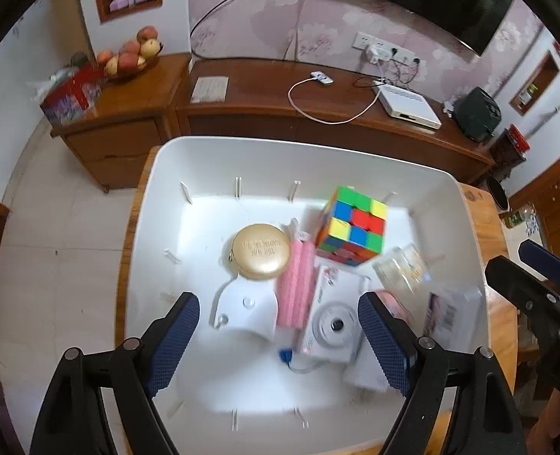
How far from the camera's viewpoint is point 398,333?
75mm

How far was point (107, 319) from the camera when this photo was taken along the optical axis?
2.287 feet

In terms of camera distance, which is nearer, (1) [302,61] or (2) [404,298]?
(2) [404,298]

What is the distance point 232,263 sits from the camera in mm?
222

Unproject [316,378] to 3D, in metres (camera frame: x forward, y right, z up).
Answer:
(0.189, 0.035, -0.145)

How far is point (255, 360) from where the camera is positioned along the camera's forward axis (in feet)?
0.62

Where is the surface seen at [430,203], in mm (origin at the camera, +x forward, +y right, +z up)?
(249, 189, 31)

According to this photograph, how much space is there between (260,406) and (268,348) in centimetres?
6.1

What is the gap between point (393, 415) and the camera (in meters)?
0.14

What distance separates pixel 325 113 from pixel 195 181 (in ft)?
2.29

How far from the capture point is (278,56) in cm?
86.5

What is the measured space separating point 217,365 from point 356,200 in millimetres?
200

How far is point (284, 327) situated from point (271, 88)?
33.30 inches

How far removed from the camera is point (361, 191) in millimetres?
247

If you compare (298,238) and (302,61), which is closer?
(298,238)

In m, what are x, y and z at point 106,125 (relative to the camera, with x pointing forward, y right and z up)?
(0.535, -0.543, 0.327)

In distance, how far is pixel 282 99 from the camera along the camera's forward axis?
75.5cm

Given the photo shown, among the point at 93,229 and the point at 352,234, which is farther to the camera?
the point at 93,229

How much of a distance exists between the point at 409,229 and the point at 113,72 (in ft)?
3.04

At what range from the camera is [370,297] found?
0.10 m

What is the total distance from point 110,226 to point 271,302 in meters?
0.98

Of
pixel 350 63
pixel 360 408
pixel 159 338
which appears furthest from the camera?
pixel 350 63

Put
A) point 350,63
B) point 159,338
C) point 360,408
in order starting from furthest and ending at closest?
point 350,63
point 360,408
point 159,338
